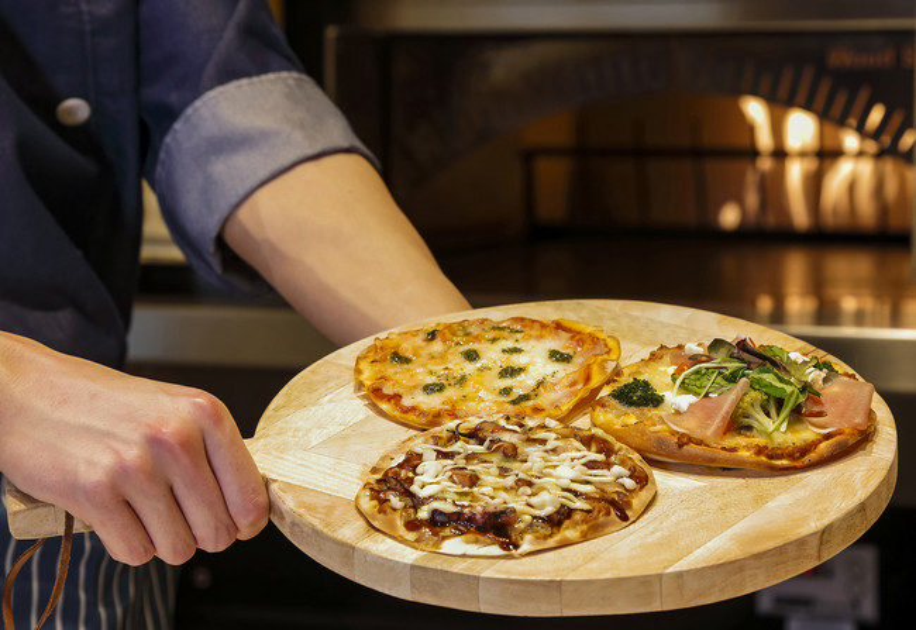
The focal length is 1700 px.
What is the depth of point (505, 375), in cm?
112.2
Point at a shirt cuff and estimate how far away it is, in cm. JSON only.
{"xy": [241, 159], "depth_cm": 122.4}
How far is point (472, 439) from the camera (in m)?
1.00
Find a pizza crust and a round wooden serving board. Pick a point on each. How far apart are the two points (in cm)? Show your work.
Pizza crust: pixel (491, 544), depth ~ 89.2 cm
Round wooden serving board: pixel (598, 571), depth ~ 86.7 cm
Offset in the image plane ~ 5.5 cm
Depth offset = 89.2 - 86.7 = 2.5 cm
Total distance = sqrt(offset in the image plane**2 + depth offset**2) = sqrt(5.5**2 + 2.5**2) = 6.0 cm
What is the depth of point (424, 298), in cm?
119.2
